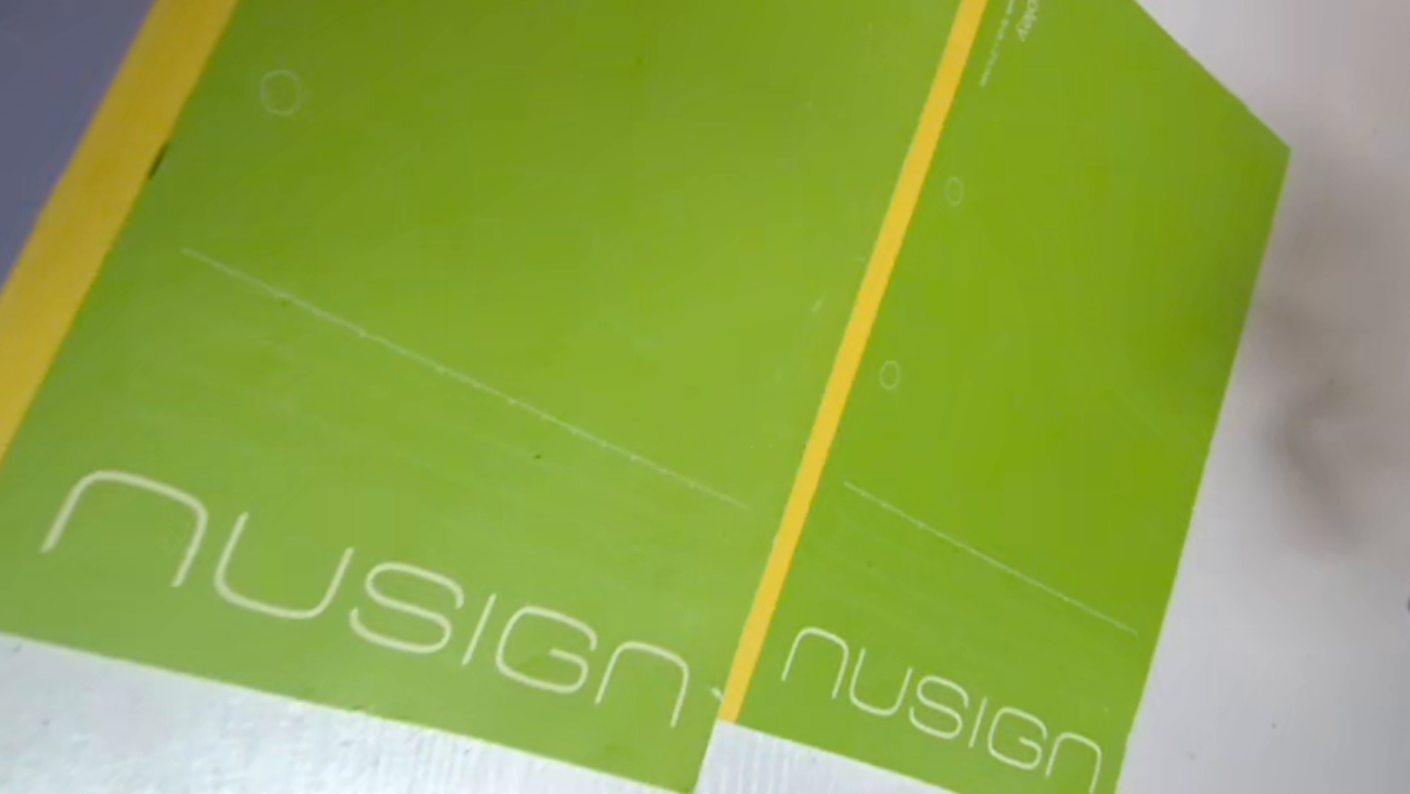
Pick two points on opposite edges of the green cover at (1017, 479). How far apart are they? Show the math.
Real size ≈ 21.5 cm
Edge pixels: (920, 778), (1163, 36)
Size in the image = √((1163 − 920)² + (778 − 36)²) = 781 px
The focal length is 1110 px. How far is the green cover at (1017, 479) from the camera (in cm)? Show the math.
Distance = focal length × real size ÷ size in the image = 1110 × 21.5 ÷ 781 = 30.6 cm
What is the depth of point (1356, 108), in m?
0.44
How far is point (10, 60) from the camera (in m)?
0.15
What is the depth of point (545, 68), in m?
0.21
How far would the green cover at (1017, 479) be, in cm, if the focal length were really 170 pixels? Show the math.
Distance = focal length × real size ÷ size in the image = 170 × 21.5 ÷ 781 = 4.7 cm
